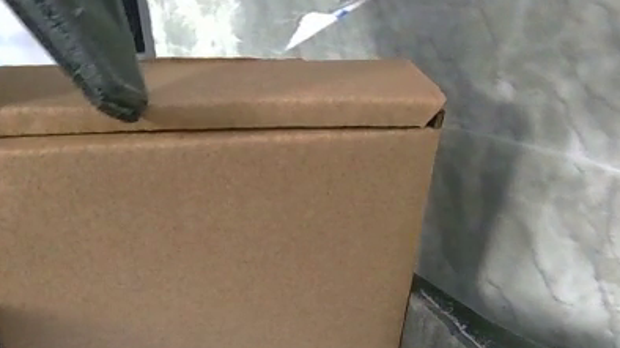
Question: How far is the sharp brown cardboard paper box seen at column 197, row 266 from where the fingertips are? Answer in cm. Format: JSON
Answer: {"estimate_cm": 3.6}

